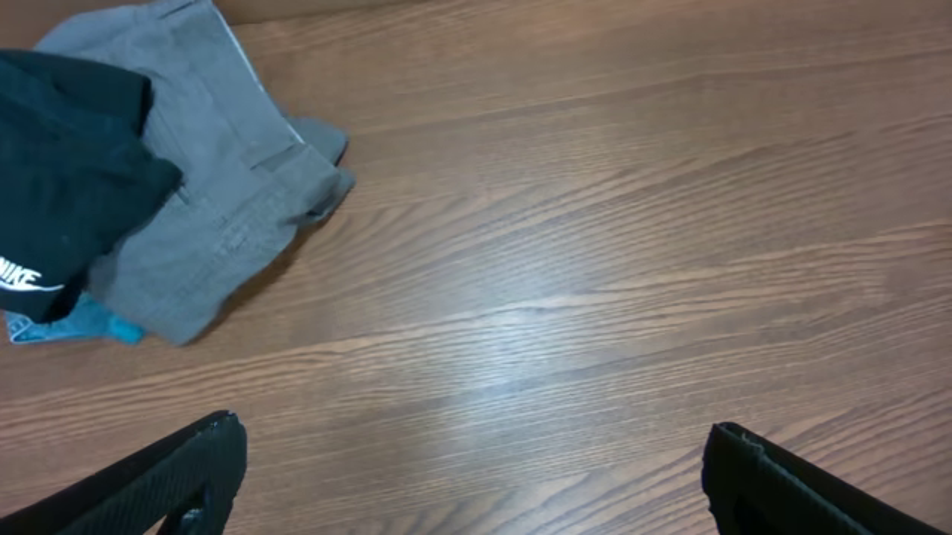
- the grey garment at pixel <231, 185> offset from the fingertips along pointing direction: 313 mm
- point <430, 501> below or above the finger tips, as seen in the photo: below
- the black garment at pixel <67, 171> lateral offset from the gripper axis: left by 292 mm
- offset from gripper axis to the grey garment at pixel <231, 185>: left by 202 mm, down by 40 mm
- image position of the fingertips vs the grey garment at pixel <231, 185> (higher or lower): lower
